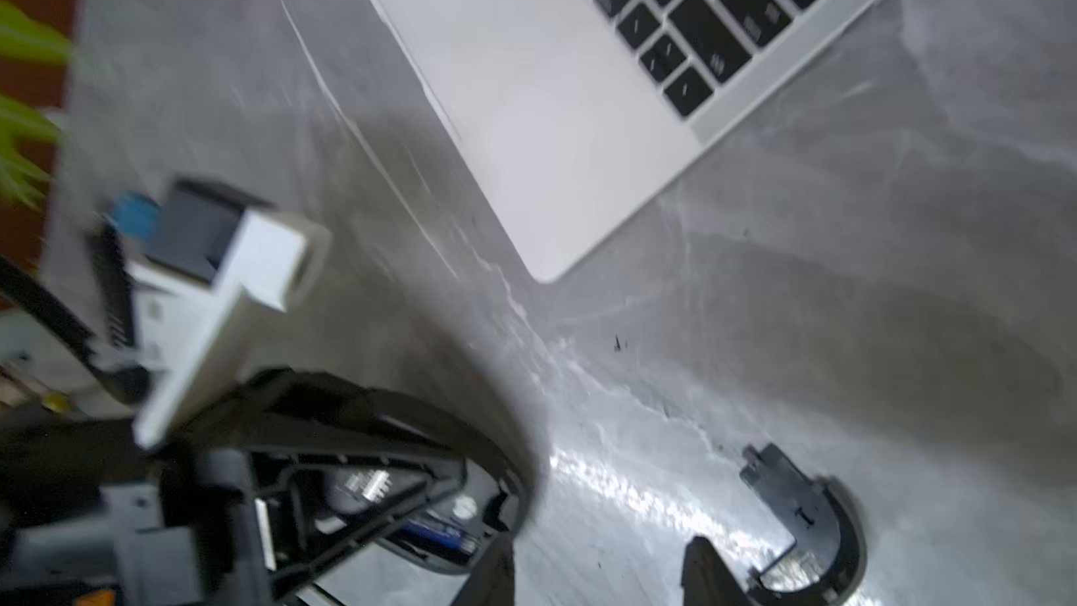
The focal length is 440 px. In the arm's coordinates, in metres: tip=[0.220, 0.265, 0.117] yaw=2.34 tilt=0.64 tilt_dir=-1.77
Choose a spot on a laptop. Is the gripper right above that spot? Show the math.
Laptop: pixel (595, 41)
Where the gripper would land: (692, 448)
Gap right in the picture ≈ -0.042 m
Gap up in the picture ≈ 0.173 m
Picture right, in the arm's axes = (cos(yaw), sin(yaw)) = (cos(2.34), sin(2.34)) = (-0.696, 0.718)
Picture up, in the arm's axes = (-sin(yaw), cos(yaw)) = (-0.718, -0.696)
Move = gap right · picture right + gap up · picture up = -0.042 · (-0.696, 0.718) + 0.173 · (-0.718, -0.696) = (-0.095, -0.151) m
Target = tip + move = (0.220, 0.265) + (-0.095, -0.151) = (0.125, 0.114) m
Distance to move = √((-0.095)² + (-0.151)²) = 0.178 m
Lined up (within 0.02 m)? 0.178 ≥ 0.02, so no
